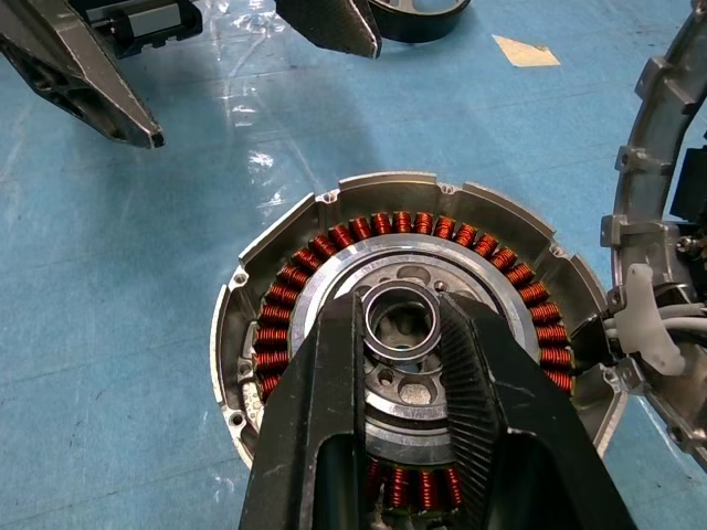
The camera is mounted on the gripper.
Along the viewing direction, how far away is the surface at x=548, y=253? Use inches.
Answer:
4.6 in
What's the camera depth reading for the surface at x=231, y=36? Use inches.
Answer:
8.7 in
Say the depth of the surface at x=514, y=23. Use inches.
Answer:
9.5 in
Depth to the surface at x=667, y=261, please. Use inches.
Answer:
3.5 in
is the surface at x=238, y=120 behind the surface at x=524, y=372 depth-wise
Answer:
yep
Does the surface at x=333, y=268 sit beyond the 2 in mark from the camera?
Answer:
yep
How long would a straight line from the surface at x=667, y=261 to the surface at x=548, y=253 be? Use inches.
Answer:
1.2 in
